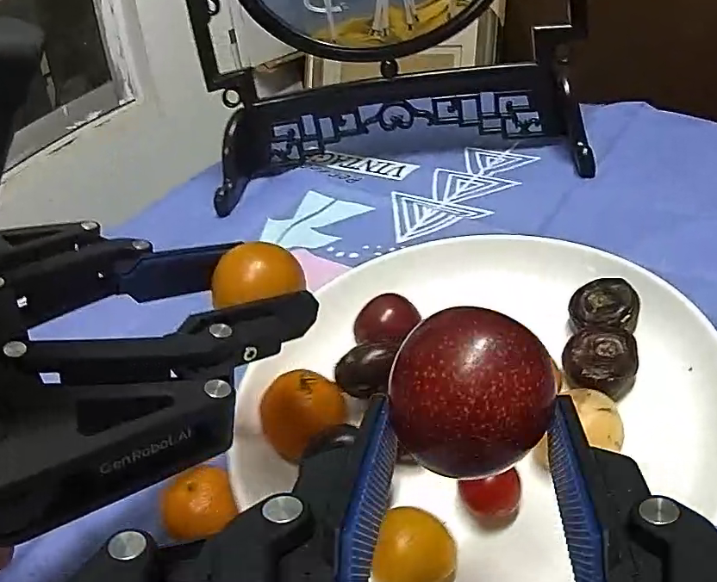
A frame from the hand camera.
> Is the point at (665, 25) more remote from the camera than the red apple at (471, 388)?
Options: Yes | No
Yes
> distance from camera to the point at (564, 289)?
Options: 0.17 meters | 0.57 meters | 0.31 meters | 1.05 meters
0.31 meters
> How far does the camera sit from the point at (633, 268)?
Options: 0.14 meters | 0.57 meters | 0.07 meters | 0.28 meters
0.28 meters
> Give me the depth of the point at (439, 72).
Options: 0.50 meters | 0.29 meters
0.50 meters
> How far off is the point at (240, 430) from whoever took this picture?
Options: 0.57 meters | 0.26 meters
0.26 meters
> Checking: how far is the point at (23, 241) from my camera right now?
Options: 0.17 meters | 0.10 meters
0.17 meters
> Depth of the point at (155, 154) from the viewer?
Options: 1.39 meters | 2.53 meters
1.39 meters
